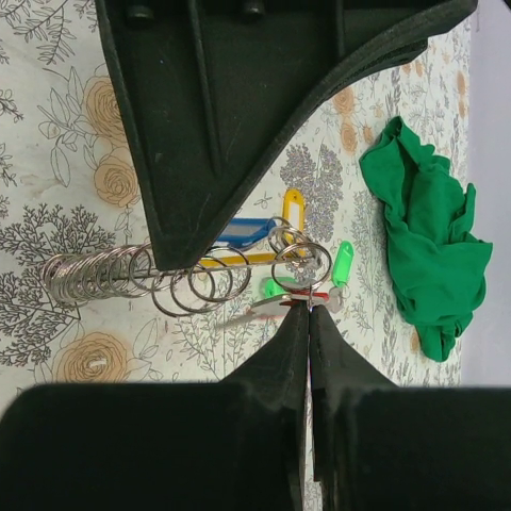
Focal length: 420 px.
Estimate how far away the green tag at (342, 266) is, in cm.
42.0
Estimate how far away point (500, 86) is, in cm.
68.2
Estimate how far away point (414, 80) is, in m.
0.533
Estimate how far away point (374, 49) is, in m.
0.110
